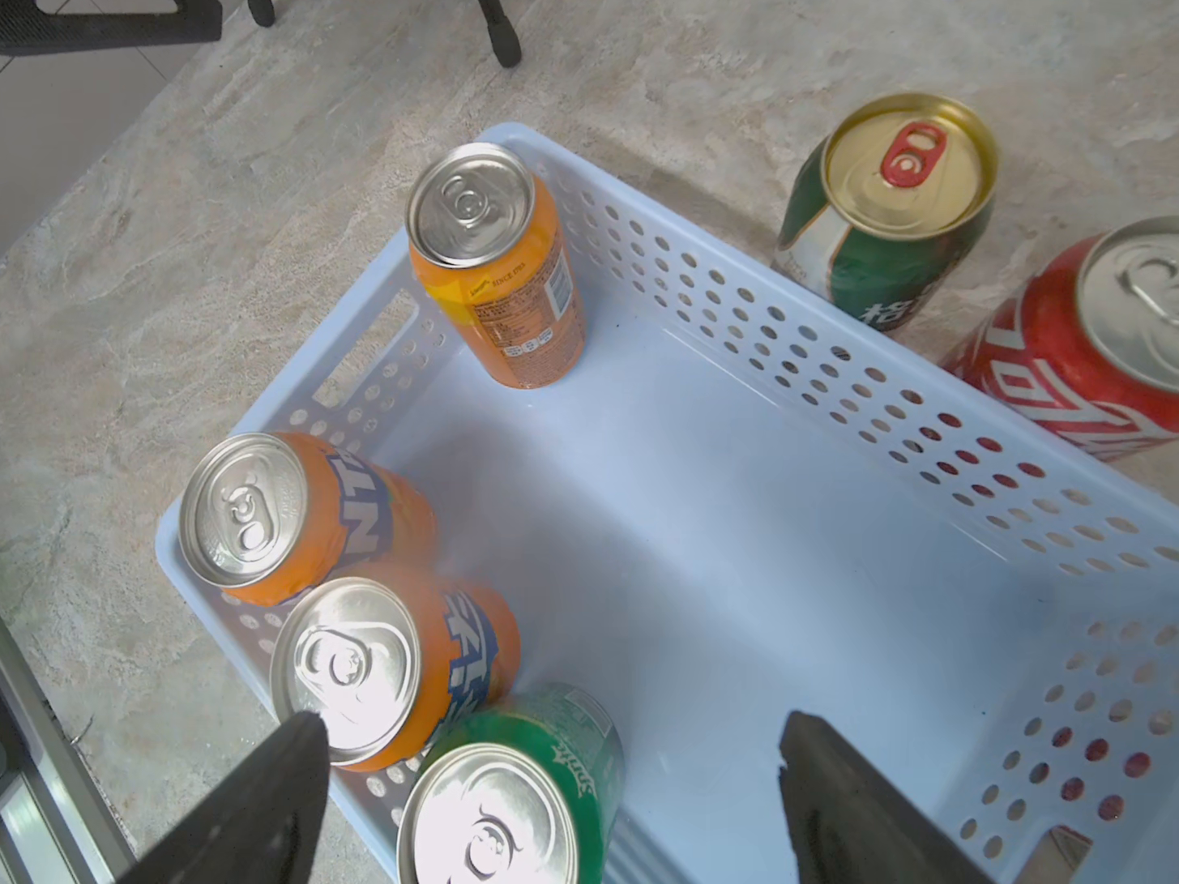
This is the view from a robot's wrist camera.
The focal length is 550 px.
Edge to edge, the green can at <897, 183> spans 6.1 centimetres.
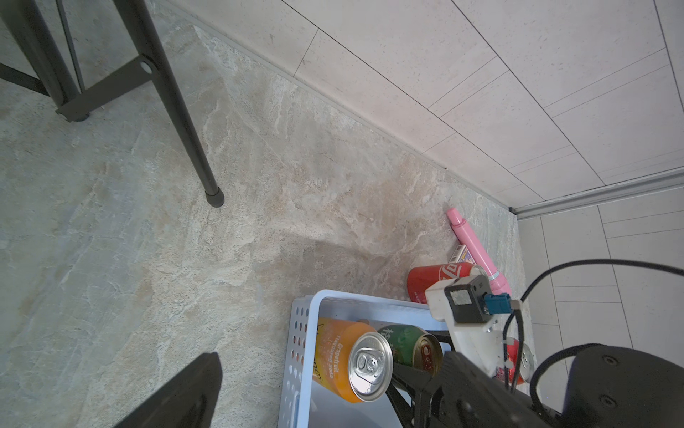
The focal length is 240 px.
Edge to edge, the orange can at <352, 355> spans 7.4 centimetres.
